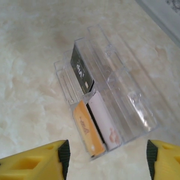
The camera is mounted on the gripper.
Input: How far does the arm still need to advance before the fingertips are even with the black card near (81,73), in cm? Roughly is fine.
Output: 18
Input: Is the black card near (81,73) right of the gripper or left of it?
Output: left
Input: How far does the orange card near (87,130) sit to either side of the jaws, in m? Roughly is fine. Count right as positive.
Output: -0.03
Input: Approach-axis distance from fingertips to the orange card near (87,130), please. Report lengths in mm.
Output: 122
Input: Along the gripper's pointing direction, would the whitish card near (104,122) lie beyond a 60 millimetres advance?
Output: Yes.
